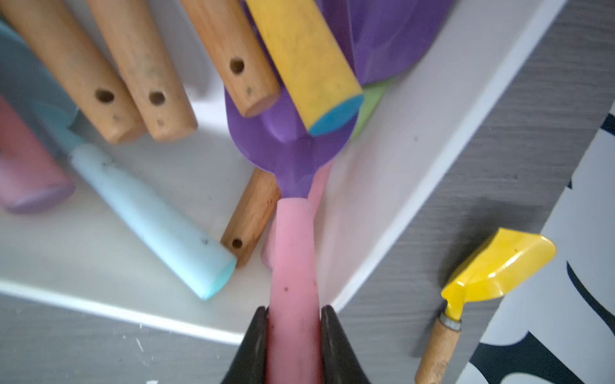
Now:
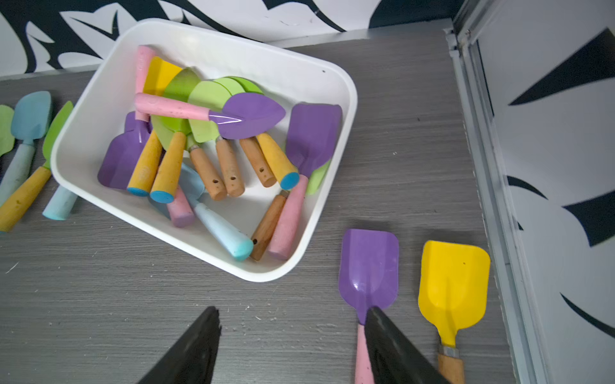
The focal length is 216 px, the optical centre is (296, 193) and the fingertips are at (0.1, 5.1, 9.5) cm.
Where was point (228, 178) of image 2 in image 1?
[142, 96]
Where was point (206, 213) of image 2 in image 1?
[108, 185]
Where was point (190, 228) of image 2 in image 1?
[65, 209]
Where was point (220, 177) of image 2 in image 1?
[118, 83]
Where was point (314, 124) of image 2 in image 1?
out of view
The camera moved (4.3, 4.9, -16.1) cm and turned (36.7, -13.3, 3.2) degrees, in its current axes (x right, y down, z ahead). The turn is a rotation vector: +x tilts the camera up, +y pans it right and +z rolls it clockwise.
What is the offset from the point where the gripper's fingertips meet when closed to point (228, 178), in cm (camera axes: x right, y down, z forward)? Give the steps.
In image 1: (142, 96)
Lens distortion: small
Corrected for the turn = (142, 96) rotated by (-36.7, 13.3, -3.2) degrees = (214, 250)
Parallax in y = 250 - 178 = 72 px
Pixels from centre = 250 - 193 = 57 px
Depth = (focal length * move down - pixels from centre * move ahead) / parallax = (216 * 4.9 - 57 * (-16.1)) / 72 = (1058.4 - (-917.7)) / 72 = 1976.1 / 72 = 27.4 cm
Right of the camera = (x - centre x) * depth / focal length = (228 - 296) * 27.4 / 216 = -8.6 cm
Down from the camera = (y - centre y) * depth / focal length = (178 - 193) * 27.4 / 216 = -1.9 cm
Offset = (right, down, depth) - fingertips = (-8.6, -1.9, 27.4) - (0.1, 5.1, 9.5) = (-8.7, -7.0, 17.9) cm
Between the fingers? no
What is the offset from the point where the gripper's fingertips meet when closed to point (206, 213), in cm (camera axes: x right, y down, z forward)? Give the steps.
In image 1: (108, 185)
Lens distortion: small
Corrected for the turn = (108, 185) rotated by (-36.7, 13.3, -3.2) degrees = (159, 341)
Parallax in y = 341 - 213 = 128 px
Pixels from centre = 341 - 193 = 148 px
Depth = (focal length * move down - pixels from centre * move ahead) / parallax = (216 * 4.9 - 148 * (-16.1)) / 128 = (1058.4 - (-2382.8)) / 128 = 3441.2 / 128 = 26.9 cm
Right of the camera = (x - centre x) * depth / focal length = (206 - 296) * 26.9 / 216 = -11.2 cm
Down from the camera = (y - centre y) * depth / focal length = (213 - 193) * 26.9 / 216 = 2.5 cm
Offset = (right, down, depth) - fingertips = (-11.2, 2.5, 26.9) - (0.1, 5.1, 9.5) = (-11.3, -2.6, 17.4) cm
Between the fingers? no
